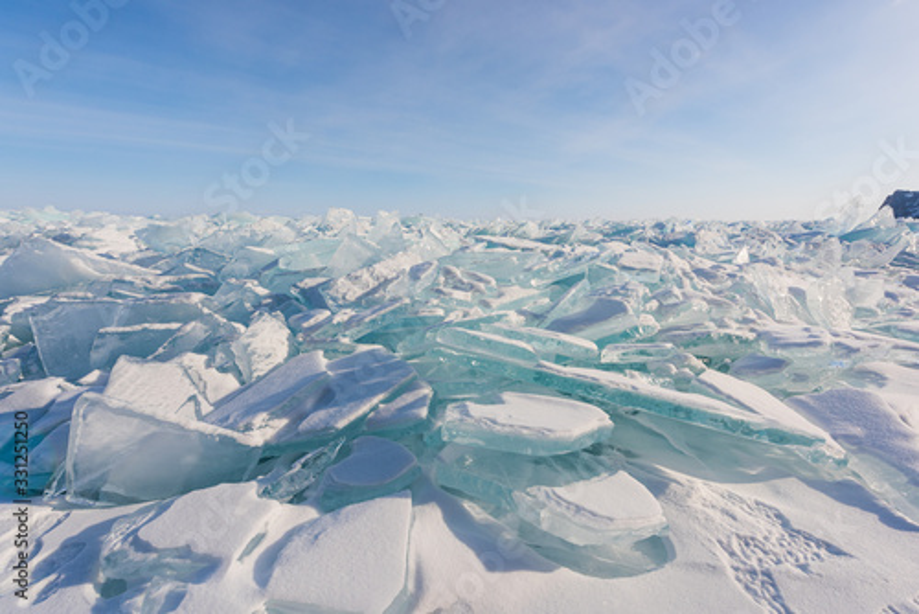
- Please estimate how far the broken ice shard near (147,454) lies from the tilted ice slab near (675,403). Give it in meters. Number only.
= 1.97
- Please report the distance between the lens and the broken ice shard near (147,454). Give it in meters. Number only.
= 1.82
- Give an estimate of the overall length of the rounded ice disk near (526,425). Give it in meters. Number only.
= 0.58
